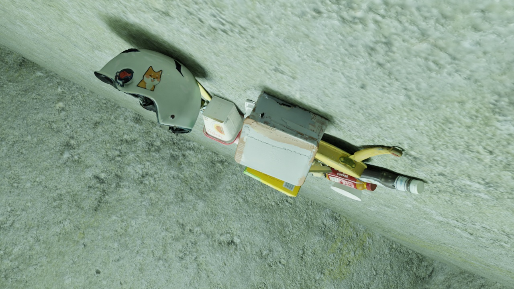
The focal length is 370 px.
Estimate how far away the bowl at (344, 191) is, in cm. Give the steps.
Opposite edges: (330, 186), (361, 196)
Real size ≈ 11.7 cm
Size in the image = sqrt((361 - 330)^2 + (196 - 186)^2) = 33 px
Depth = focal length * real size / size in the image = 370 * 11.7 / 33 = 131.2 cm
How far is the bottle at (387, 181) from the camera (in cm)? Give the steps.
Opposite edges: (362, 171), (423, 187)
Real size ≈ 17.4 cm
Size in the image = sqrt((423 - 362)^2 + (187 - 171)^2) = 63 px
Depth = focal length * real size / size in the image = 370 * 17.4 / 63 = 102.2 cm
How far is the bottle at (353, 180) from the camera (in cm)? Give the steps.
Opposite edges: (326, 173), (373, 190)
Real size ≈ 16.4 cm
Size in the image = sqrt((373 - 326)^2 + (190 - 173)^2) = 50 px
Depth = focal length * real size / size in the image = 370 * 16.4 / 50 = 121.4 cm
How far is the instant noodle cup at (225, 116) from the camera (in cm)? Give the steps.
Opposite edges: (204, 110), (240, 129)
Real size ≈ 13.0 cm
Size in the image = sqrt((240 - 204)^2 + (129 - 110)^2) = 41 px
Depth = focal length * real size / size in the image = 370 * 13.0 / 41 = 117.3 cm
